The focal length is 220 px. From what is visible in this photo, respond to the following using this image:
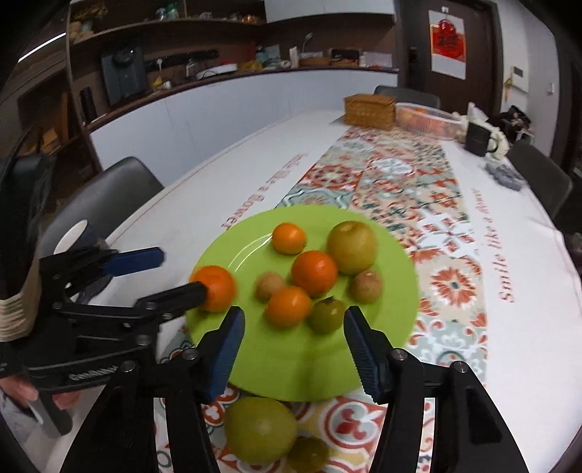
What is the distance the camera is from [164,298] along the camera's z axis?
11.6 centimetres

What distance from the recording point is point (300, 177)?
1.254ft

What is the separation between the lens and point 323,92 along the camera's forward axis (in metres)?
1.452

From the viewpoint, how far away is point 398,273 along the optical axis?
0.194 meters

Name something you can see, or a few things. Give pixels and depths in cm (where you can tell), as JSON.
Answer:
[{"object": "yellow-green pear", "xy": [351, 246], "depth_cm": 18.5}, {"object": "small green fruit", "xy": [308, 453]}, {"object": "green pear", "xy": [260, 429], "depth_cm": 9.2}, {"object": "green plate", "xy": [320, 368], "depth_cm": 14.6}, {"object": "green persimmon", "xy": [326, 314], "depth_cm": 16.3}]

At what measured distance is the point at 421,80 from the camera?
131.2 cm

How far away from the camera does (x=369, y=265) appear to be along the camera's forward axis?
0.632ft

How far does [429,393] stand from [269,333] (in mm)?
139

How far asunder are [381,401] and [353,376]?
3.02 inches

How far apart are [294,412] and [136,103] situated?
1083 millimetres

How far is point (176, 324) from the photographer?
195mm

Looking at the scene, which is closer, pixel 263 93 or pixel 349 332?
pixel 349 332

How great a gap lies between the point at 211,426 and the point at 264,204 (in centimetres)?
29.1

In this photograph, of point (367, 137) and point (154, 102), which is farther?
point (154, 102)

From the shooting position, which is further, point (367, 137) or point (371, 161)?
point (367, 137)

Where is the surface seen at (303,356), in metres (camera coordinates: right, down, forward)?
(0.007, 0.081, 0.159)

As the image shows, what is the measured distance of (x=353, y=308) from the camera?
0.383 ft

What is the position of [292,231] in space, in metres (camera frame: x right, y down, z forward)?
(-0.002, -0.019, 0.228)
